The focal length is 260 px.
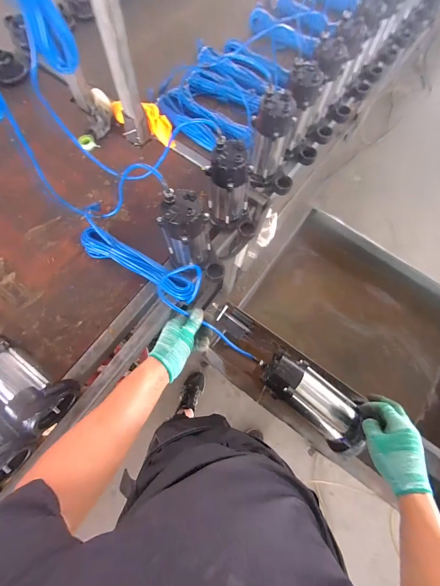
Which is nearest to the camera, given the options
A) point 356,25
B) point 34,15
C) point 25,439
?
point 34,15

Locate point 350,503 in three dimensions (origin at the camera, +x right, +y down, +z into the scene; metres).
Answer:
(0.594, 0.957, 1.168)

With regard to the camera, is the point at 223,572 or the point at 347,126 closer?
the point at 223,572

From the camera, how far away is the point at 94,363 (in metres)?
0.65

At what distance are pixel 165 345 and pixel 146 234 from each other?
0.47 m

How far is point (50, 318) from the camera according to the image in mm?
680

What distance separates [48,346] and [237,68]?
3.374 ft

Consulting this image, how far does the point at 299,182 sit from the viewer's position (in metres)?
1.59

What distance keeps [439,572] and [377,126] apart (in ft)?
7.66

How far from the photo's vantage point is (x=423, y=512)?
359mm

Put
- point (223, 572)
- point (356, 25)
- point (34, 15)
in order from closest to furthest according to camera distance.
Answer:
point (223, 572), point (34, 15), point (356, 25)

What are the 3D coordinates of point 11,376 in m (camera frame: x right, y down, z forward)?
(-0.467, 0.188, 0.576)

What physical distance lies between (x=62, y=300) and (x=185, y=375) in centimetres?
84.1

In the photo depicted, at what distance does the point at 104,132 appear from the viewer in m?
0.85

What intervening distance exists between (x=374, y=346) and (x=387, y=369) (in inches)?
3.19

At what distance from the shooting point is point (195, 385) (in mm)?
1290

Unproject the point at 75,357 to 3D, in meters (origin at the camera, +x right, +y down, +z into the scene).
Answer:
(-0.365, 0.163, 0.650)

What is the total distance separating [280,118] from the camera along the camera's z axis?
616 millimetres

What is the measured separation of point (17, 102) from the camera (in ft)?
2.78

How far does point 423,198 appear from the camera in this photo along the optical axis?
1.70 metres

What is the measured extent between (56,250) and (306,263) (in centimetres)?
80.7

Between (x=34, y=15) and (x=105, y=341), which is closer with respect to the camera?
(x=34, y=15)

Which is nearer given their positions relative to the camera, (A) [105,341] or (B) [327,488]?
(A) [105,341]
